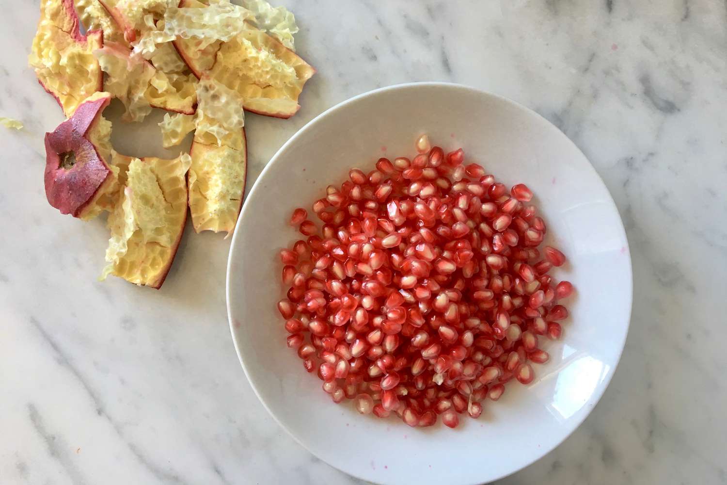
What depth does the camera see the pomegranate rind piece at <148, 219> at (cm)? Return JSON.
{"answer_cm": 37.6}
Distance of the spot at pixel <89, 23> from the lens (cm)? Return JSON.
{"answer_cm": 38.1}
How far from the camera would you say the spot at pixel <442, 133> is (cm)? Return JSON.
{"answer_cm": 37.2}
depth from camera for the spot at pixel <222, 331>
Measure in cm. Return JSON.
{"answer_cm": 39.1}
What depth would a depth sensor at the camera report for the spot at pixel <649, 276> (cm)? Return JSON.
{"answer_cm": 38.9}
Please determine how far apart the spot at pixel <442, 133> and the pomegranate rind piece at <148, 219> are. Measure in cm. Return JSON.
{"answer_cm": 16.1}
